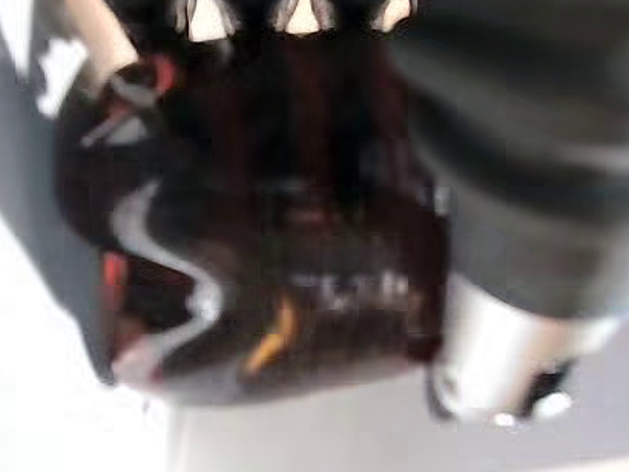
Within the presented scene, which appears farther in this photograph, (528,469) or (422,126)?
(528,469)

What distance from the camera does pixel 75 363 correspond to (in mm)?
97

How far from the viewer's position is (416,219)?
8.2 centimetres

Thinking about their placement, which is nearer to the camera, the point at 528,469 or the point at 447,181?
the point at 447,181

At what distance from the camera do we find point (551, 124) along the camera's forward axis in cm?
5.2

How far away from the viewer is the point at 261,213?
8.1 centimetres

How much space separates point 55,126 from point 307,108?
0.172 feet

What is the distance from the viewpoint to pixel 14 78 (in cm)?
9.3

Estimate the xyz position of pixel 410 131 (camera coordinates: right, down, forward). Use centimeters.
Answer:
(1.4, -1.5, 7.1)

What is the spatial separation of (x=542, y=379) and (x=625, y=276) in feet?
0.088

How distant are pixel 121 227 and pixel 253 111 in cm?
3.0

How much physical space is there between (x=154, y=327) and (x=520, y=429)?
85 millimetres

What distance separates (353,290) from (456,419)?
0.040m

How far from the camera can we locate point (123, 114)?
3.26 inches

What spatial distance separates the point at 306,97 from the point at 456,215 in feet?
0.105

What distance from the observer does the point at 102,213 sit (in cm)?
8.2

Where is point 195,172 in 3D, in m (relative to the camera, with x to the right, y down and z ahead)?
(-0.020, -0.010, 0.081)

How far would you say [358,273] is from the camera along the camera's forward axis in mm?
82

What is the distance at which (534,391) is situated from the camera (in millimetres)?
81

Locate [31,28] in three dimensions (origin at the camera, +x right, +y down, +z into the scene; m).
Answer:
(-0.057, -0.041, 0.102)

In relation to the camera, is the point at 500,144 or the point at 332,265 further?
the point at 332,265
